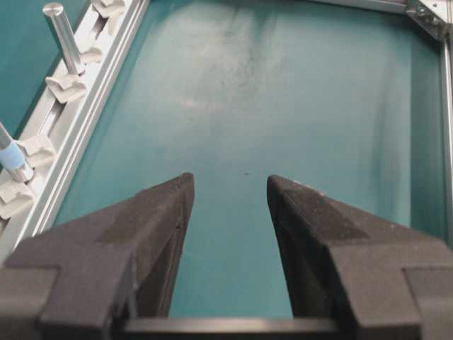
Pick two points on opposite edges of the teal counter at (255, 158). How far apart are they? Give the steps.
Real size ≈ 24.1 cm
Endpoints: (83, 158), (440, 158)
Apparent size = 440 − 83 = 357 px
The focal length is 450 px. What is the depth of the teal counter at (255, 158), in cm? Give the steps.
Depth = focal length × real size / apparent size = 450 × 24.1 / 357 = 30.4 cm
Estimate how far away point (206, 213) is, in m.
0.282
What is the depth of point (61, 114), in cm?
29.4
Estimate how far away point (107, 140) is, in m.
0.308
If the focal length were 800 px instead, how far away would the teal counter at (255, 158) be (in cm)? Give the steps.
Depth = focal length × real size / apparent size = 800 × 24.1 / 357 = 54.0 cm
